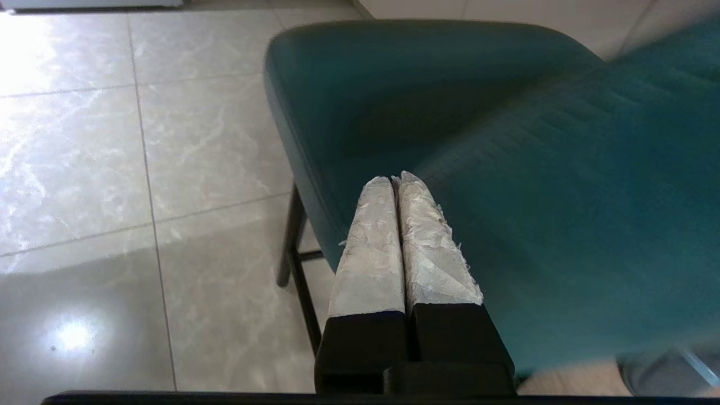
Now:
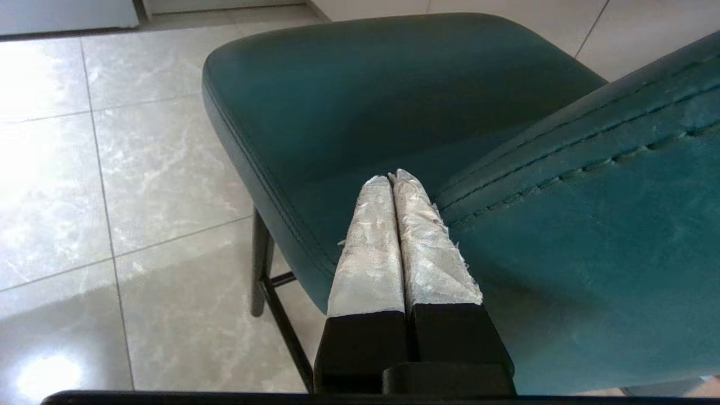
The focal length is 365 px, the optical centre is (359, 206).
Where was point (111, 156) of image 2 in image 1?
[153, 129]
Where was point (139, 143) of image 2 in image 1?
[179, 118]
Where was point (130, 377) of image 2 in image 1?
[167, 332]
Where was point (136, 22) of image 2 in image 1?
[179, 2]
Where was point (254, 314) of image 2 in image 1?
[280, 285]
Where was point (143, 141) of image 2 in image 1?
[183, 116]
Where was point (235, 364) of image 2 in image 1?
[262, 330]
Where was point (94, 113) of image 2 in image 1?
[138, 87]
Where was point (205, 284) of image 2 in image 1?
[236, 254]
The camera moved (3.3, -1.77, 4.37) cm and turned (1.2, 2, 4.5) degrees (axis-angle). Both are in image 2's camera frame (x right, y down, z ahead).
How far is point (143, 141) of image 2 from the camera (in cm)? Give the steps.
In image 1: (183, 116)
Lens distortion: small
Corrected for the turn = (183, 116) rotated by (-1.2, -2, -4.5) degrees = (162, 137)
Disparity in x = 162 − 143 = 19 px
Pixels from centre = 162 − 359 = -197 px
Depth = (focal length × move right − pixels from centre × move ahead) ÷ disparity = (365 × 3.3 − (-197) × 4.37) ÷ 19 = (1204.5 − (-860.89)) ÷ 19 = 2065.39 ÷ 19 = 108.7 cm
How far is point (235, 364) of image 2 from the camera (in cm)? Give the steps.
In image 1: (262, 330)
Lens distortion: small
Corrected for the turn = (262, 330) rotated by (-1.2, -2, -4.5) degrees = (258, 348)
Disparity in x = 258 − 235 = 23 px
Pixels from centre = 258 − 359 = -101 px
Depth = (focal length × move right − pixels from centre × move ahead) ÷ disparity = (365 × 3.3 − (-101) × 4.37) ÷ 23 = (1204.5 − (-441.37)) ÷ 23 = 1645.87 ÷ 23 = 71.6 cm
